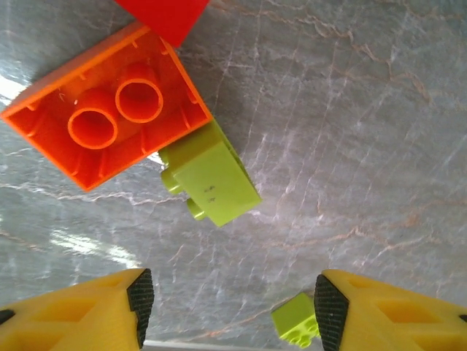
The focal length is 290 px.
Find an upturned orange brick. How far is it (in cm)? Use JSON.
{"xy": [110, 112], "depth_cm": 8.2}
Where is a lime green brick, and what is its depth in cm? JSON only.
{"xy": [212, 176], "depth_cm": 9.2}
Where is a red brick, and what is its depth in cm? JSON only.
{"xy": [164, 14], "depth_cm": 6.4}
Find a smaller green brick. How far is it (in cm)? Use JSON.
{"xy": [298, 322], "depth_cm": 20.4}
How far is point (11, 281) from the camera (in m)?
0.135
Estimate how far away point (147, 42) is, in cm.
8.5
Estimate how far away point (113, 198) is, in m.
0.124
